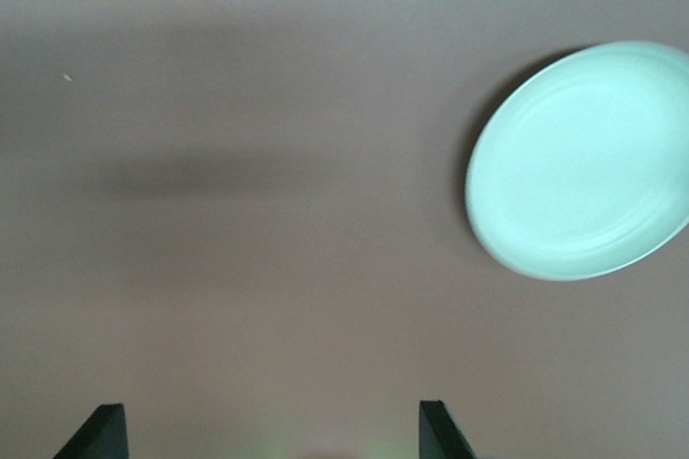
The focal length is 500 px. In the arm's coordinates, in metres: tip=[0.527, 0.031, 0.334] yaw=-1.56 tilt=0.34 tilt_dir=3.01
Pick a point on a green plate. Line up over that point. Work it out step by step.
Green plate: pixel (592, 164)
Going straight down, the gripper lands at: (307, 137)
Offset right in the image ≈ 0.268 m
Offset up in the image ≈ -0.025 m
Image right, in the arm's axes = (cos(yaw), sin(yaw)) = (cos(-1.56), sin(-1.56)) = (0.011, -1.000)
Image up, in the arm's axes = (-sin(yaw), cos(yaw)) = (1.000, 0.011)
Move = offset right · image right + offset up · image up = 0.268 · (0.011, -1.000) + (-0.025) · (1.000, 0.011) = (-0.022, -0.268) m
New position = tip + move = (0.527, 0.031) + (-0.022, -0.268) = (0.505, -0.237) m
Length of the move = √((-0.022)² + (-0.268)²) = 0.269 m
Already lined up (within 0.02 m)? 0.269 ≥ 0.02, so no
